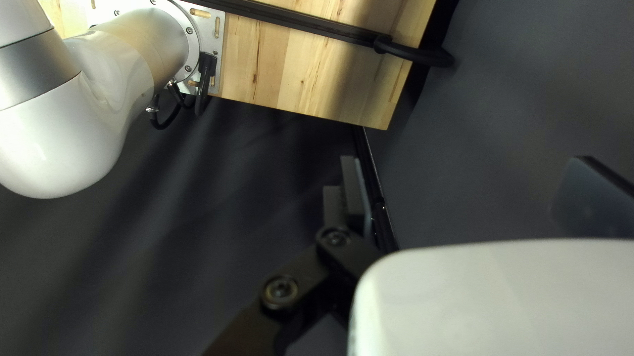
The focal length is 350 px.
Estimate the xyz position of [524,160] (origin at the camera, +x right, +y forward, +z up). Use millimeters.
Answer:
(248, 422, 21)

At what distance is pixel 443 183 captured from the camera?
57.9 cm

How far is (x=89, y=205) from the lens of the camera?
62.8 cm

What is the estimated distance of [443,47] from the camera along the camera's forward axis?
59.7 cm

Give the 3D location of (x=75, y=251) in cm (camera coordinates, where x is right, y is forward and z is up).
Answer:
(-39.0, 56.6, -11.9)

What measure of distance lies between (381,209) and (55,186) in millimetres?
595

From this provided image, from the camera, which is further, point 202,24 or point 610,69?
point 202,24

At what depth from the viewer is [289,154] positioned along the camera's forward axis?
0.823 meters

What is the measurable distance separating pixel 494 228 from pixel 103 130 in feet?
1.493

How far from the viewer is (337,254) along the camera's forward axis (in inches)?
3.85

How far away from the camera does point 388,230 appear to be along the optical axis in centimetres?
72.0

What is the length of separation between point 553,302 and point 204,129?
0.832m

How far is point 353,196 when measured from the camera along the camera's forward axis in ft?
0.380

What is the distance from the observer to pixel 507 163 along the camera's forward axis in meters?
0.446

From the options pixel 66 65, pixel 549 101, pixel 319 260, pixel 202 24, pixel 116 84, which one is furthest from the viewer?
pixel 202 24

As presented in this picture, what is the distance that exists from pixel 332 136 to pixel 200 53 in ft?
1.461

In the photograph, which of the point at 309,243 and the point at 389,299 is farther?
the point at 309,243

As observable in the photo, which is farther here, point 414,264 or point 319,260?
point 319,260

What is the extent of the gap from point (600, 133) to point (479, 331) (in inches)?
14.66

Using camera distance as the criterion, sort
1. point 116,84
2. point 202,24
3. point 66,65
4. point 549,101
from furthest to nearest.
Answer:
1. point 202,24
2. point 549,101
3. point 116,84
4. point 66,65

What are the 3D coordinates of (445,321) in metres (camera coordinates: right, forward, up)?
(0.023, 0.064, -0.026)

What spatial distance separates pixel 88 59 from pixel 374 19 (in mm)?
362

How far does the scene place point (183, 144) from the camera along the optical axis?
0.776 metres
